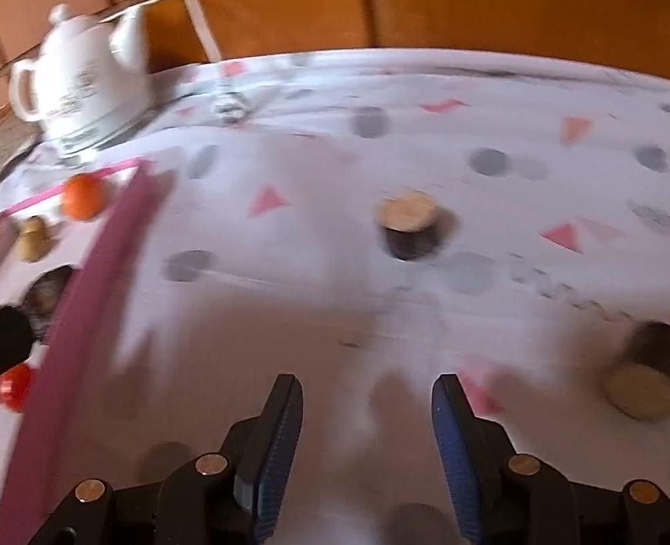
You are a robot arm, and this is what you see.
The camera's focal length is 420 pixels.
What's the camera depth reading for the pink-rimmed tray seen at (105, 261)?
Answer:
23.0cm.
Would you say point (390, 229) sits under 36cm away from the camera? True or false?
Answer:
True.
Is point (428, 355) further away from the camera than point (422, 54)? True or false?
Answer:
False.
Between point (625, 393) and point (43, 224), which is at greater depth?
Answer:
Point (43, 224).
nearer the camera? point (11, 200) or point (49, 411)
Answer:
Point (49, 411).
